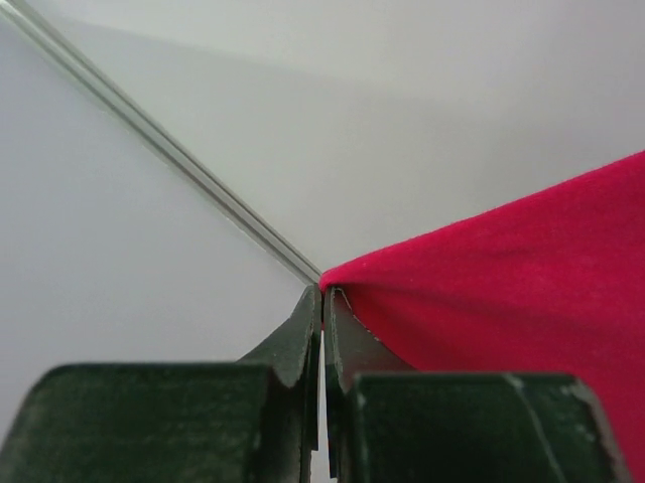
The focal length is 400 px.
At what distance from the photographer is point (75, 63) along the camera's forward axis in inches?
21.11

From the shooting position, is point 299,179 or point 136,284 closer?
point 136,284

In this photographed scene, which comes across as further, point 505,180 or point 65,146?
point 505,180

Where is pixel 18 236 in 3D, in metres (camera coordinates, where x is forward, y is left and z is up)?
(0.518, 0.411, 0.008)

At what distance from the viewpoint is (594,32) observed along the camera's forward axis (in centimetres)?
53.1

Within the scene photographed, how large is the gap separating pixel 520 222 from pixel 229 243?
571 mm

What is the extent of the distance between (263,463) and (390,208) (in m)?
0.685

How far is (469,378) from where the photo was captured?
3.3 centimetres

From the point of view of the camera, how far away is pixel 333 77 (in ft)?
1.878

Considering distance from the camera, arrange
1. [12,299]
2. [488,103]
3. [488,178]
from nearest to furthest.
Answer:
[12,299] → [488,103] → [488,178]

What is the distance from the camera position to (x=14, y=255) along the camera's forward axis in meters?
0.516

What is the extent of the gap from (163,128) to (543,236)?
0.599 metres

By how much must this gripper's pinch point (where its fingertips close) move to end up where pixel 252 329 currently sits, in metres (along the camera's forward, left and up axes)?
(0.500, 0.123, -0.124)

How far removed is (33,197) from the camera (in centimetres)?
52.6

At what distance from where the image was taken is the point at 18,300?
521 millimetres

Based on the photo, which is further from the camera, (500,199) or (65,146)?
(500,199)

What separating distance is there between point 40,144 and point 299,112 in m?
0.359

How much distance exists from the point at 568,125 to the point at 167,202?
0.638 m

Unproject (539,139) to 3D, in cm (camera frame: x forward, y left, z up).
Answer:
(62.4, -33.6, 16.5)

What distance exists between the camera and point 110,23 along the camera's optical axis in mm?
529

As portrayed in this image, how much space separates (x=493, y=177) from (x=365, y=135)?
23.3cm

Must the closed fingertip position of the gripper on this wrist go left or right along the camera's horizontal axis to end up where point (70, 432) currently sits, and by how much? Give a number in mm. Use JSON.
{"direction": "left", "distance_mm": 18}

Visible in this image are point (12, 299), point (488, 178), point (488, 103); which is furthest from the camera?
point (488, 178)

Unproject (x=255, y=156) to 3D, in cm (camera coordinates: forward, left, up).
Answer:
(64.7, 11.9, 14.2)

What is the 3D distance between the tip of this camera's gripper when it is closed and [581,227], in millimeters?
108

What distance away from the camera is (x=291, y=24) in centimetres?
53.1

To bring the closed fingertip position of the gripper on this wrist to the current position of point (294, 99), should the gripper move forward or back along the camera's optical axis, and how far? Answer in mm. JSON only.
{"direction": "forward", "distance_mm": 442}
